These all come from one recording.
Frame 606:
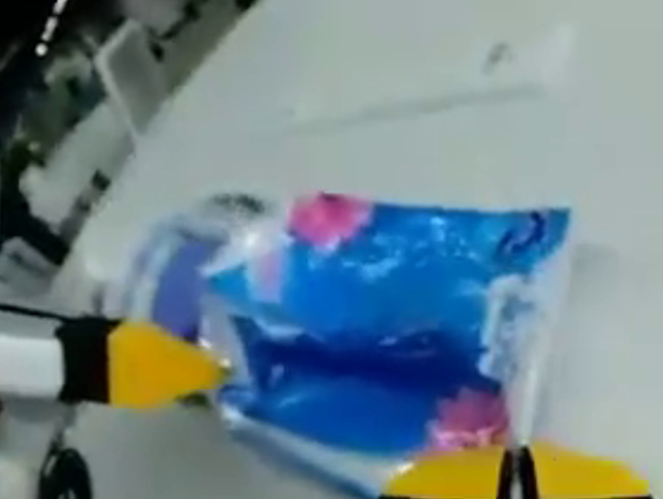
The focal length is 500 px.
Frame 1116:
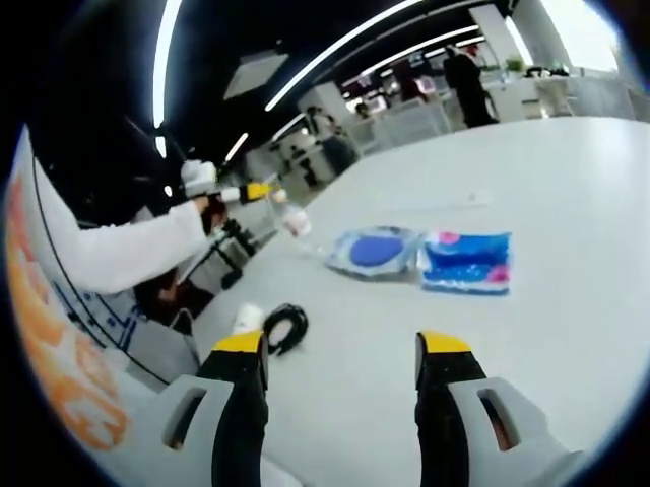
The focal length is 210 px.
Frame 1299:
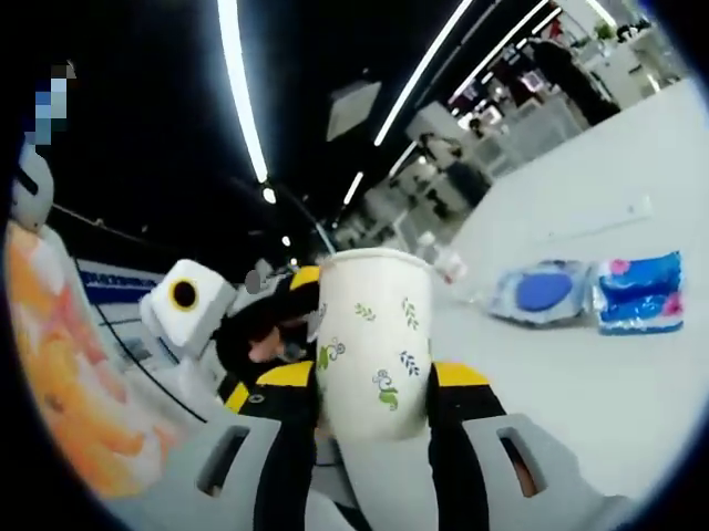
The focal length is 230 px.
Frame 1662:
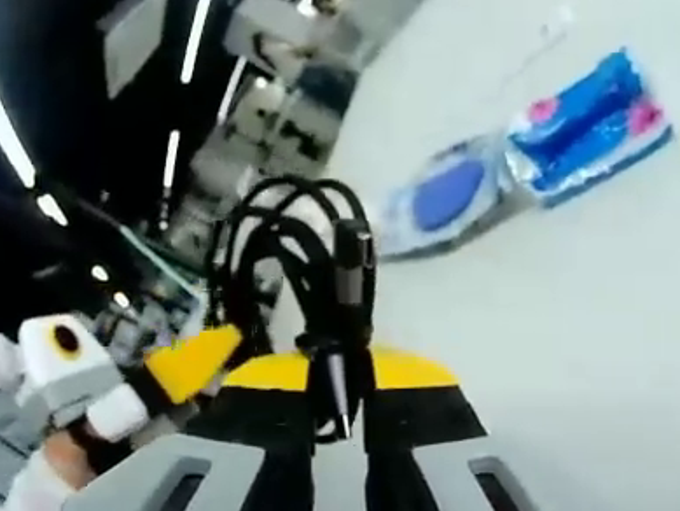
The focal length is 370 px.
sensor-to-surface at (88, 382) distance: 0.187 m
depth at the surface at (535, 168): 0.262 m
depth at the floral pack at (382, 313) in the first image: 0.168 m
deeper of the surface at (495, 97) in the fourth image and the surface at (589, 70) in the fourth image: The surface at (495, 97) in the fourth image
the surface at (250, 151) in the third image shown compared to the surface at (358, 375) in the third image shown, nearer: The surface at (358, 375) in the third image shown
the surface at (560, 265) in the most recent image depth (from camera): 0.229 m
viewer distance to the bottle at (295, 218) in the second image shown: 0.489 m
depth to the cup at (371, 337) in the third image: 0.090 m
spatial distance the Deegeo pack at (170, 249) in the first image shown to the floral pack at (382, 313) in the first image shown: 0.243 m
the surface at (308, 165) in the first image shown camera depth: 0.322 m
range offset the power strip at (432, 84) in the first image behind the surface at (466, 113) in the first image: 0.039 m
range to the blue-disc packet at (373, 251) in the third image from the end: 0.393 m
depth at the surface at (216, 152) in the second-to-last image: 2.164 m
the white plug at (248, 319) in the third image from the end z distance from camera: 0.355 m
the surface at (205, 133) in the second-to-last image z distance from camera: 1.809 m
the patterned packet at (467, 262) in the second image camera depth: 0.249 m
